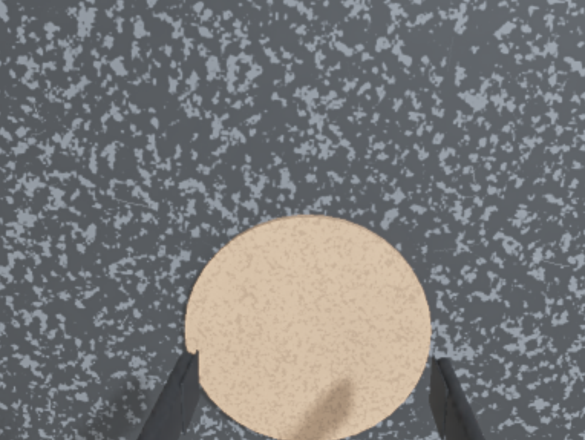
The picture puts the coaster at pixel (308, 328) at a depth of 198 millimetres.
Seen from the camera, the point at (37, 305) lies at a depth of 206 millimetres.
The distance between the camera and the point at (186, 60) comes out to 179 millimetres.
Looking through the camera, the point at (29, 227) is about 198 millimetres away.
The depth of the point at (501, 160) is 181 millimetres.
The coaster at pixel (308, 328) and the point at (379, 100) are 85 millimetres apart.
